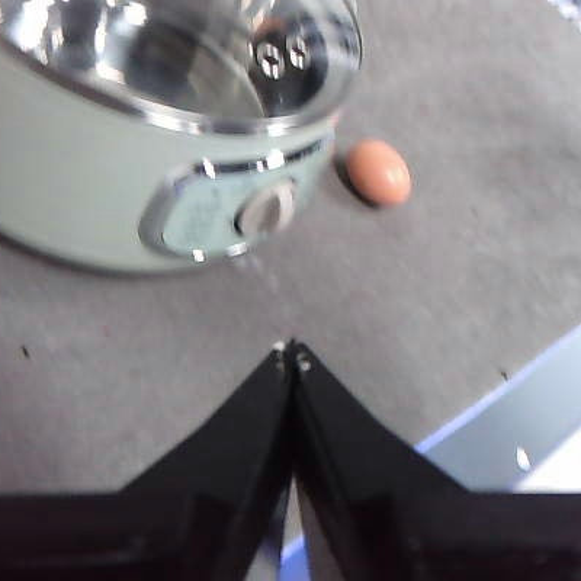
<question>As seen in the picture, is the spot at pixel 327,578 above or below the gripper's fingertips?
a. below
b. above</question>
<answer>a.</answer>
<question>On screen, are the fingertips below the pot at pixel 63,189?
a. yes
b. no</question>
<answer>a.</answer>
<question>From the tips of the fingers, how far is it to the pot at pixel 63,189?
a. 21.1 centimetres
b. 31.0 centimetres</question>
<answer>a.</answer>
